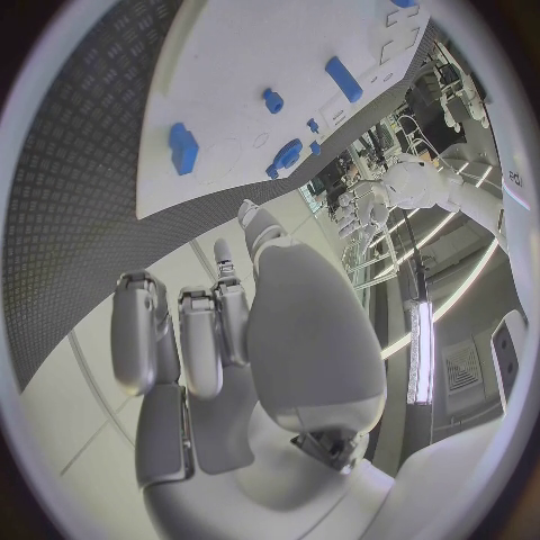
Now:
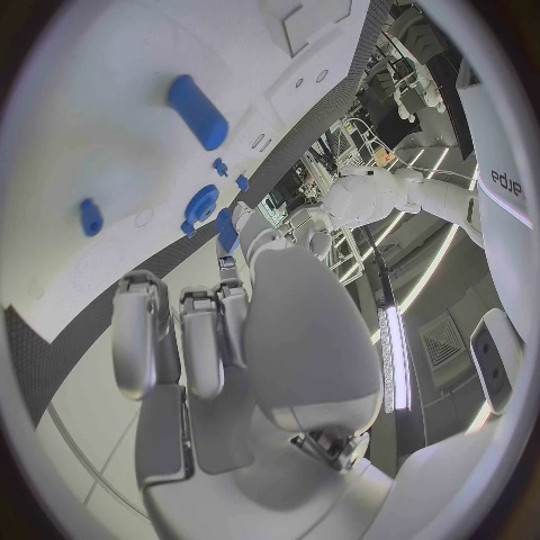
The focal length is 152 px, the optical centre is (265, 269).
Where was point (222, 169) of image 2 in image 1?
[314, 127]
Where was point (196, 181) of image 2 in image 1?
[295, 130]
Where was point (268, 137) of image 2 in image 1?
[344, 114]
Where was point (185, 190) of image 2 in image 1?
[286, 133]
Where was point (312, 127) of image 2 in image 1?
[369, 116]
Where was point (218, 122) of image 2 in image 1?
[360, 88]
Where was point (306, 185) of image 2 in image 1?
[349, 175]
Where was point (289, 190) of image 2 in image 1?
[331, 179]
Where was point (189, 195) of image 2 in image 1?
[286, 140]
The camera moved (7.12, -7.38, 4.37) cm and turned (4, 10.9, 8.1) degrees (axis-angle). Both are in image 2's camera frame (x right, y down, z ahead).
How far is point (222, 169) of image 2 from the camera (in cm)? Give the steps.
Same point in image 1: (314, 127)
Lens distortion: too large to triangulate
Depth ≈ 17.4 cm
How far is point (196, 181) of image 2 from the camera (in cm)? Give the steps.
Same point in image 1: (295, 130)
Lens distortion: too large to triangulate
Depth ≈ 17.0 cm
